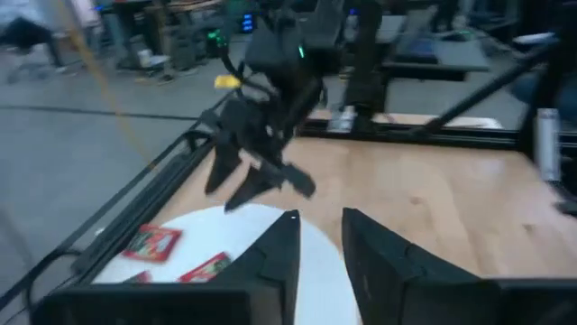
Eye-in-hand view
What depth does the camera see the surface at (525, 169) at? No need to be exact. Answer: roughly 59 centimeters
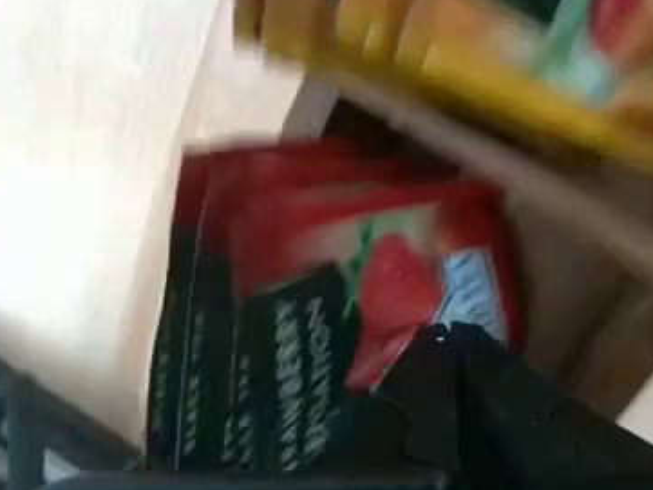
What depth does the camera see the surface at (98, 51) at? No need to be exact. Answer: roughly 19 centimeters
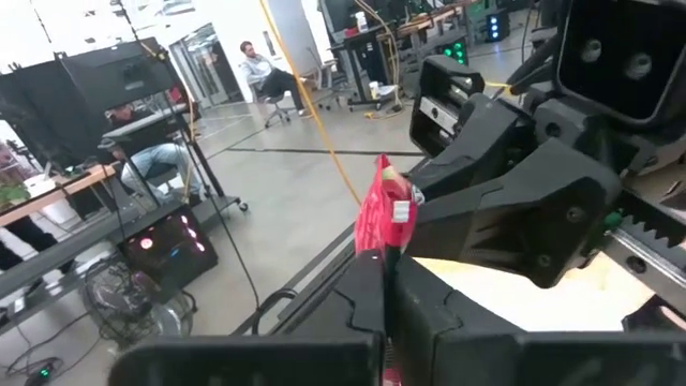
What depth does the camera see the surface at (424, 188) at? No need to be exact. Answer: roughly 14 centimeters
